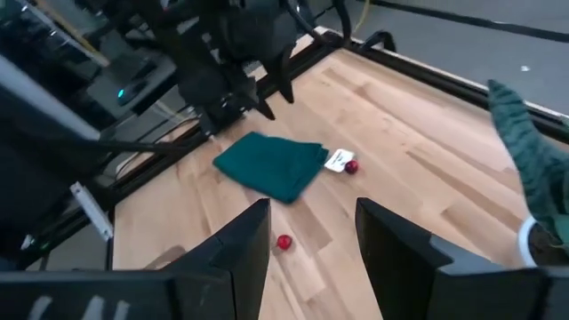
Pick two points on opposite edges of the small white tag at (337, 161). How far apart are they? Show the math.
Real size ~ 4.8 cm
Endpoints: (331, 170), (347, 150)
Size in the image = sqrt((347 - 331)**2 + (170 - 150)**2) = 26 px
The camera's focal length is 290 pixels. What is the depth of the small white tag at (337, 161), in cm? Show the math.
Depth = focal length * real size / size in the image = 290 * 4.8 / 26 = 53.5 cm
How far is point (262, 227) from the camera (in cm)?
8.6
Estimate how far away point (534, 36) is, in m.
1.66
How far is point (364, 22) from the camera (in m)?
2.63
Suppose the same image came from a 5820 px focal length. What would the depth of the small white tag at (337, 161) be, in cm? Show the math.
Depth = focal length * real size / size in the image = 5820 * 4.8 / 26 = 1074.5 cm
